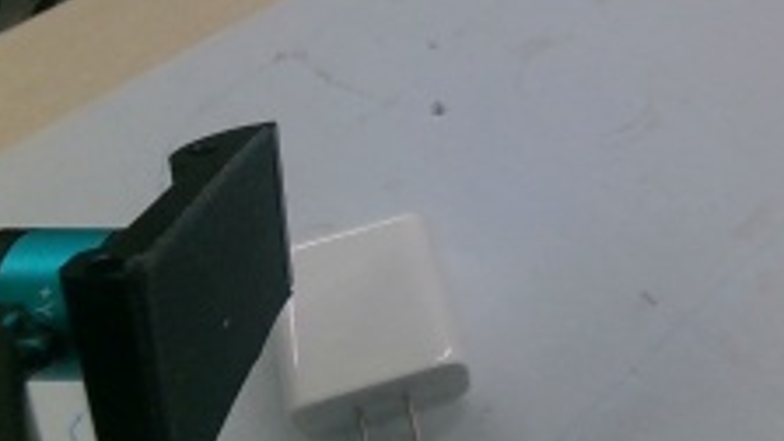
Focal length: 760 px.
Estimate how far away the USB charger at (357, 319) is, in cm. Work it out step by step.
Real span ≈ 5.1 cm
Opposite edges: (332, 235), (386, 416)
Apparent span = √((386 - 332)² + (416 - 235)²) = 189 px
Depth = focal length · real span / apparent span = 760 · 5.1 / 189 = 20.5 cm
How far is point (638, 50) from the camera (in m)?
0.290
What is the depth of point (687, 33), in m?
0.295
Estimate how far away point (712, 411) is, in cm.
20.8
